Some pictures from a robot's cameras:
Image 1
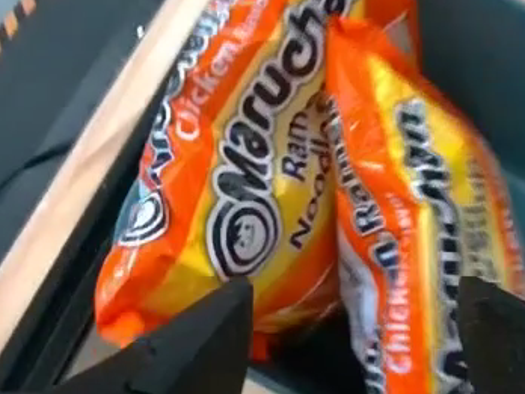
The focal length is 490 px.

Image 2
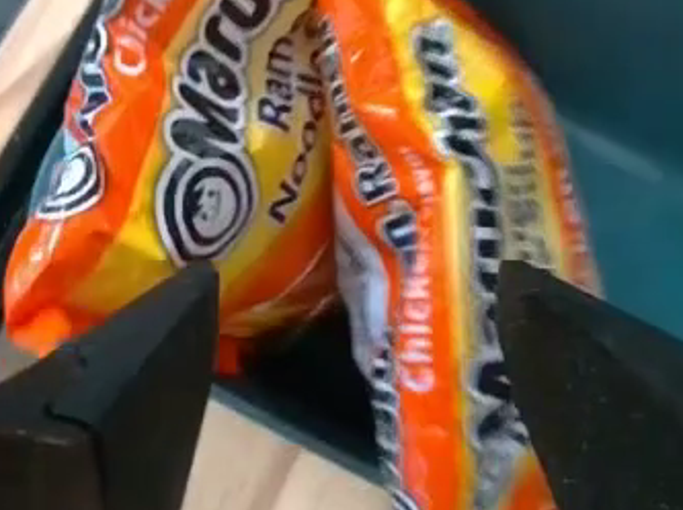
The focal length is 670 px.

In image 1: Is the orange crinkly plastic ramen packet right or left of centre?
right
